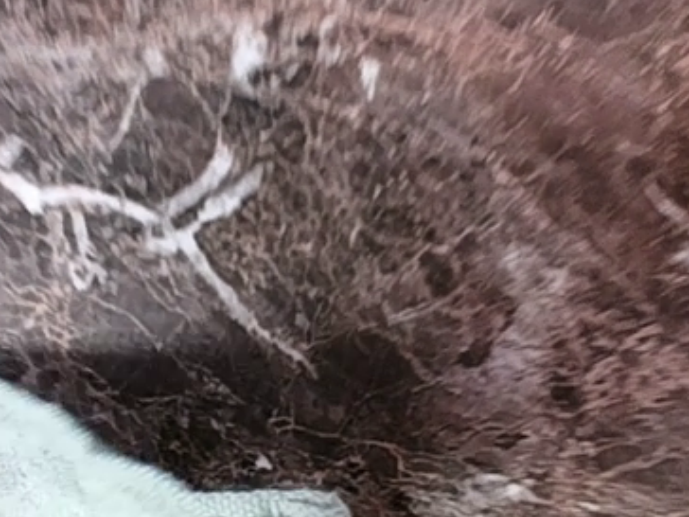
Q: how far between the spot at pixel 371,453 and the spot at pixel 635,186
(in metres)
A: ~0.09 m
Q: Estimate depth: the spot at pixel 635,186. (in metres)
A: ~0.14 m
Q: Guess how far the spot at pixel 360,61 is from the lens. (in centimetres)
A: ~15 cm
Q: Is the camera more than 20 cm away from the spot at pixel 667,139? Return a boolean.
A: false
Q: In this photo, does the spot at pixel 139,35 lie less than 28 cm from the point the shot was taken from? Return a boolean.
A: true
